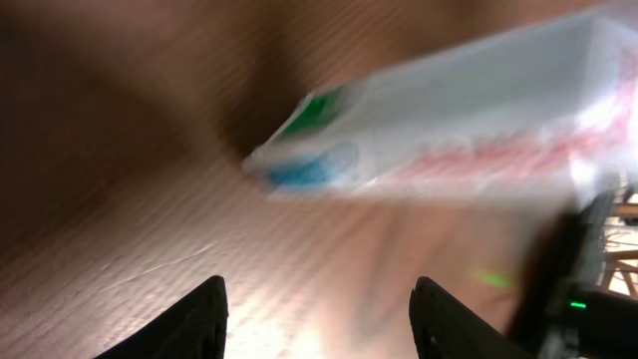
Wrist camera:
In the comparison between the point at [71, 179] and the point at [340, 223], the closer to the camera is the point at [71, 179].
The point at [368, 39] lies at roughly 19 centimeters from the camera.
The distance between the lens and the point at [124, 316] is 12 centimeters.
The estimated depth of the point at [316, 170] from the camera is 12 centimeters.
